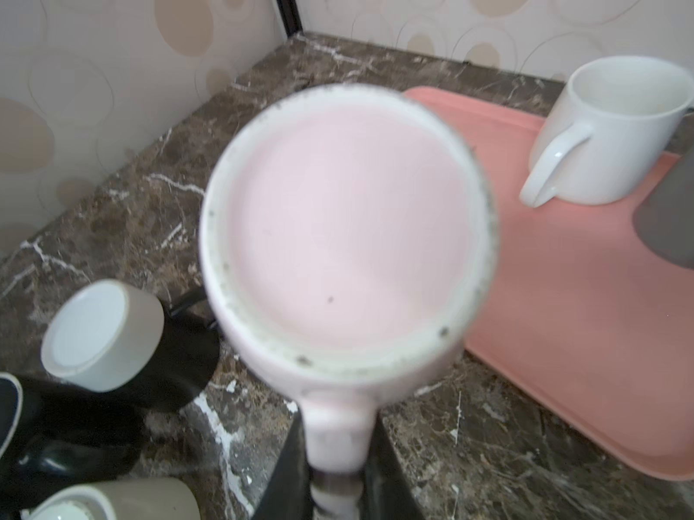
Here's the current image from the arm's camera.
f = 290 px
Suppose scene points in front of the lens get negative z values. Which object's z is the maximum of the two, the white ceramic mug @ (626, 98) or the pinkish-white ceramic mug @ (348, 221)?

the pinkish-white ceramic mug

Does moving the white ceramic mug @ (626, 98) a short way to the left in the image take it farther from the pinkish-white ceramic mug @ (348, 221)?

no

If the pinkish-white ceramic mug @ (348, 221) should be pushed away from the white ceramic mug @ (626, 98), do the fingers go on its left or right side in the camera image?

right

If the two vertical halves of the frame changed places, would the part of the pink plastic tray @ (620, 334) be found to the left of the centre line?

yes

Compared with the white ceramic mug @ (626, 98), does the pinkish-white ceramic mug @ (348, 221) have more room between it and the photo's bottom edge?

no

